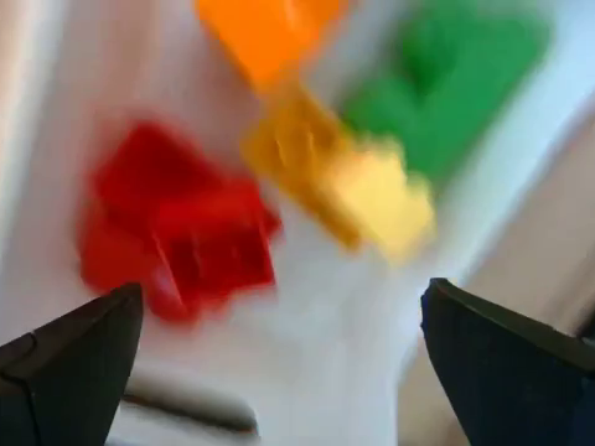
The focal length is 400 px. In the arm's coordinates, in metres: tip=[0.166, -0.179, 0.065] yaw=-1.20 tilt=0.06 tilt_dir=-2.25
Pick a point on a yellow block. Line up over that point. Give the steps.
Yellow block: at (351, 174)
Spot straight below the gripper: (268, 238)
Error right in the image ≈ 0.021 m
Error up in the image ≈ 0.030 m
Image right, in the arm's axes = (cos(yaw), sin(yaw)) = (cos(-1.20), sin(-1.20)) = (0.362, -0.932)
Image up, in the arm's axes = (-sin(yaw), cos(yaw)) = (0.932, 0.362)
Move = error right · image right + error up · image up = 0.021 · (0.362, -0.932) + 0.030 · (0.932, 0.362) = (0.036, -0.009) m
Goal = tip + move = (0.166, -0.179) + (0.036, -0.009) = (0.202, -0.188) m
Distance to move = √(0.036² + (-0.009)²) = 0.037 m
Lined up before moving (within 0.02 m)? 0.037 ≥ 0.02, so no
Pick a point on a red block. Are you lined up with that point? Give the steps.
Red block: at (177, 236)
Spot straight below the gripper: (268, 238)
Error right in the image ≈ -0.031 m
Error up in the image ≈ 0.002 m
Image right, in the arm's axes = (cos(yaw), sin(yaw)) = (cos(-1.20), sin(-1.20)) = (0.362, -0.932)
Image up, in the arm's axes = (-sin(yaw), cos(yaw)) = (0.932, 0.362)
Move = error right · image right + error up · image up = -0.031 · (0.362, -0.932) + 0.002 · (0.932, 0.362) = (-0.009, 0.030) m
Goal = tip + move = (0.166, -0.179) + (-0.009, 0.030) = (0.157, -0.149) m
Distance to move = √((-0.009)² + 0.030²) = 0.031 m
Lined up (within 0.02 m)? 0.031 ≥ 0.02, so no
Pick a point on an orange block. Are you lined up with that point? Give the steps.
Orange block: at (264, 30)
Spot straight below the gripper: (268, 238)
Error right in the image ≈ -0.004 m
Error up in the image ≈ 0.067 m
Image right, in the arm's axes = (cos(yaw), sin(yaw)) = (cos(-1.20), sin(-1.20)) = (0.362, -0.932)
Image up, in the arm's axes = (-sin(yaw), cos(yaw)) = (0.932, 0.362)
Move = error right · image right + error up · image up = -0.004 · (0.362, -0.932) + 0.067 · (0.932, 0.362) = (0.061, 0.028) m
Goal = tip + move = (0.166, -0.179) + (0.061, 0.028) = (0.227, -0.151) m
Distance to move = √(0.061² + 0.028²) = 0.067 m
Lined up (within 0.02 m)? 0.067 ≥ 0.02, so no
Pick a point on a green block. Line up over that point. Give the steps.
Green block: at (449, 74)
Spot straight below the gripper: (268, 238)
Error right in the image ≈ 0.060 m
Error up in the image ≈ 0.055 m
Image right, in the arm's axes = (cos(yaw), sin(yaw)) = (cos(-1.20), sin(-1.20)) = (0.362, -0.932)
Image up, in the arm's axes = (-sin(yaw), cos(yaw)) = (0.932, 0.362)
Move = error right · image right + error up · image up = 0.060 · (0.362, -0.932) + 0.055 · (0.932, 0.362) = (0.073, -0.036) m
Goal = tip + move = (0.166, -0.179) + (0.073, -0.036) = (0.239, -0.215) m
Distance to move = √(0.073² + (-0.036)²) = 0.081 m
Lined up before moving (within 0.02 m)? 0.081 ≥ 0.02, so no
